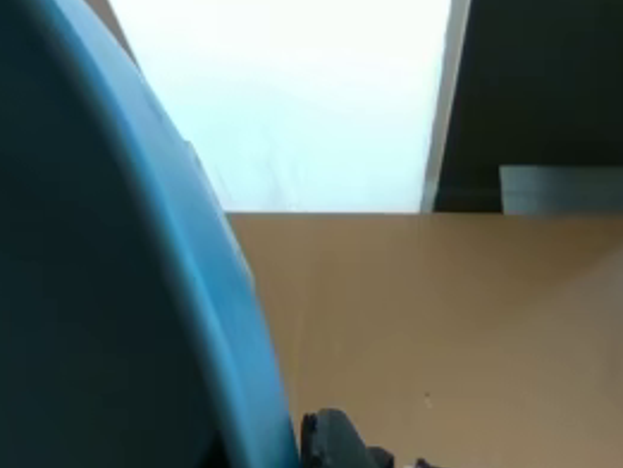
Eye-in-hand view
The camera is separated from point column 521, row 17 by 5.9 ft.
Point column 373, row 395 has a depth from the camera of 3.8 ft.
Relative to the camera, point column 196, row 442 sits at a depth of 0.4 ft.
